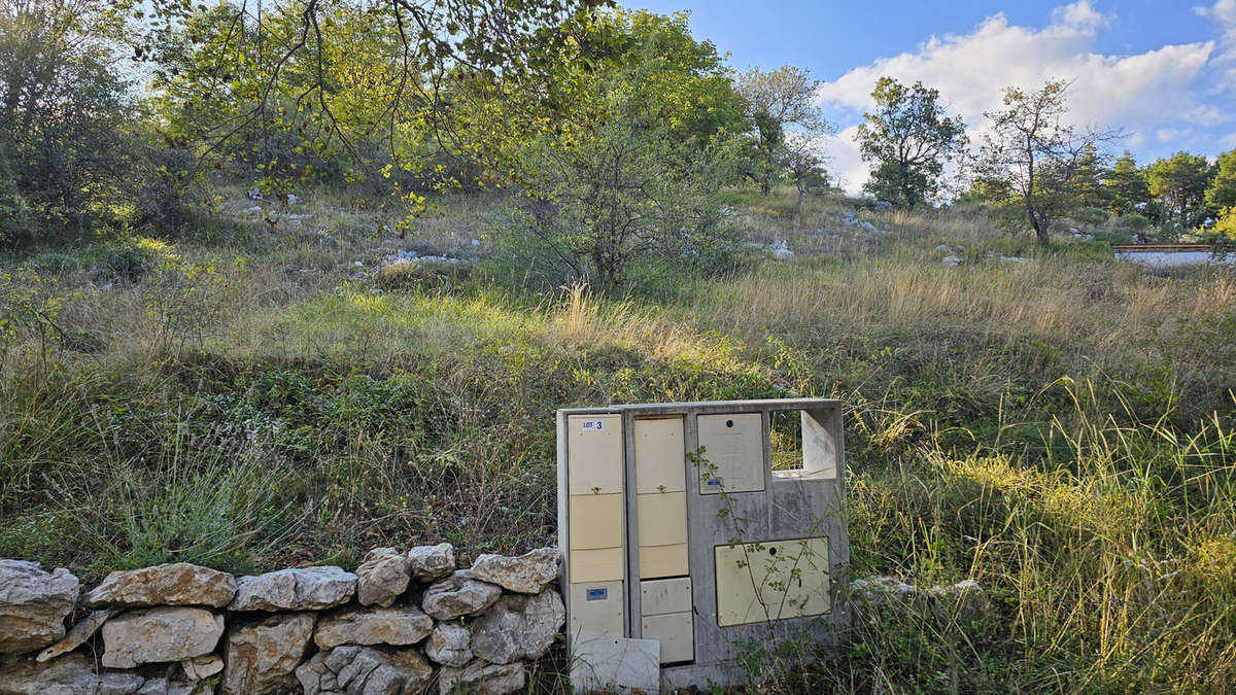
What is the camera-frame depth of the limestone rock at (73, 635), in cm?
239.8
